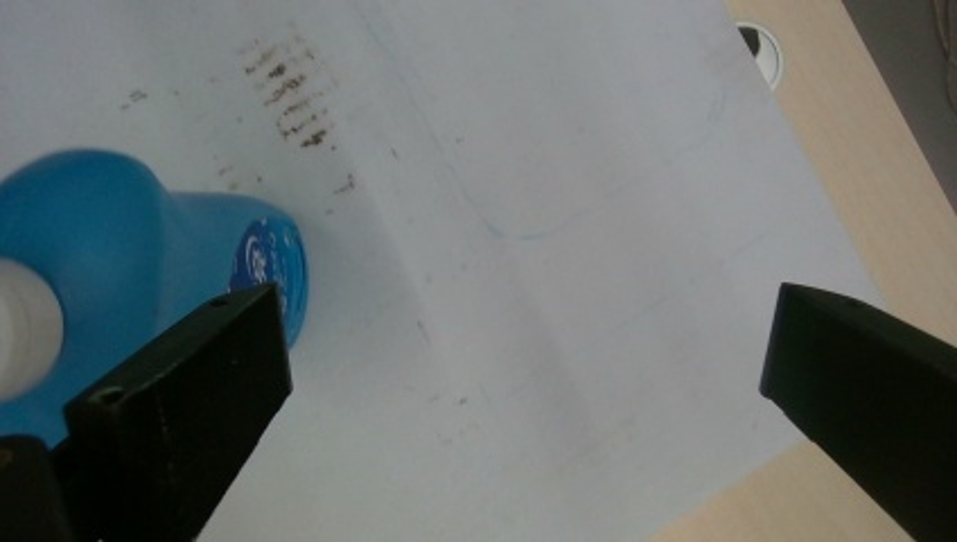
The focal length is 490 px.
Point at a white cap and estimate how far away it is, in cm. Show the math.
Location: (30, 315)
Edge pixels: (31, 272), (31, 387)
Span in pixels = 387 - 272 = 115 px
Physical span ~ 2.6 cm
Distance = focal length * physical span / span in pixels = 490 * 2.6 / 115 = 11.1 cm
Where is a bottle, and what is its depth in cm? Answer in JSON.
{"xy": [120, 249], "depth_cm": 12.7}
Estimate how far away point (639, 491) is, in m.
0.301
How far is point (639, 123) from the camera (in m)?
0.302
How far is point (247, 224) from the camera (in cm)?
20.9
